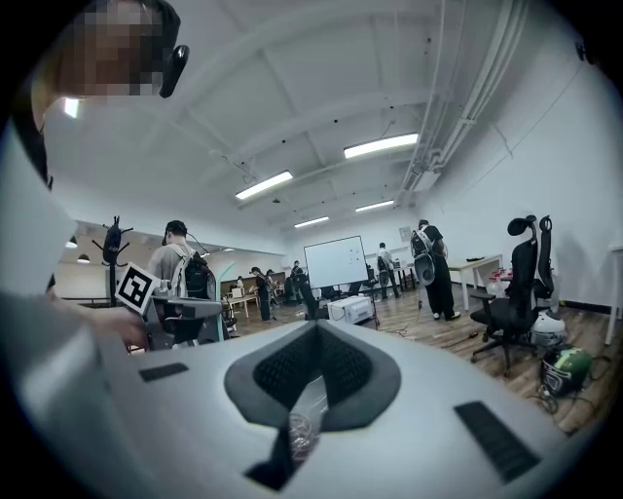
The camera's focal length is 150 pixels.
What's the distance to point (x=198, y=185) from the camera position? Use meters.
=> Around 3.0m.
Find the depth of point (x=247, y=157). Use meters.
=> Its depth is about 2.6m.
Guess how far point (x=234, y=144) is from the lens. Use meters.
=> 2.3m or so.
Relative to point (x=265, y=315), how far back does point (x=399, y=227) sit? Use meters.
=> Close to 1.1m.
